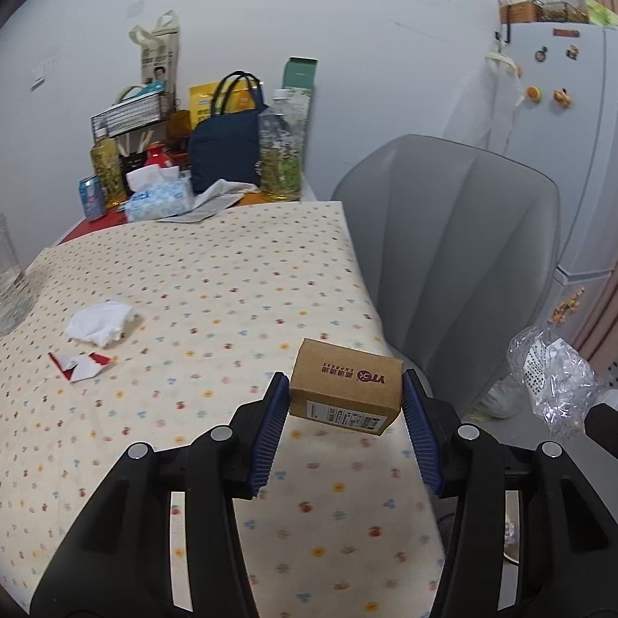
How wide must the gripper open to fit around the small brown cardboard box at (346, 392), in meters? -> I'd put it at 0.045 m.
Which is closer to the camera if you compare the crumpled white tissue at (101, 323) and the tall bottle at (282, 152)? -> That's the crumpled white tissue.
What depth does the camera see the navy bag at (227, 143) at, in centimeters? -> Its depth is about 52.6 cm.
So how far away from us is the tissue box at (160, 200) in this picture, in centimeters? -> 45.6 cm.
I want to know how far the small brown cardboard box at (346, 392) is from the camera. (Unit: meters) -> Around 0.110 m.
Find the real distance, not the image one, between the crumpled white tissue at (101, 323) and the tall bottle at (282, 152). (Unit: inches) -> Looks like 16.9 in.
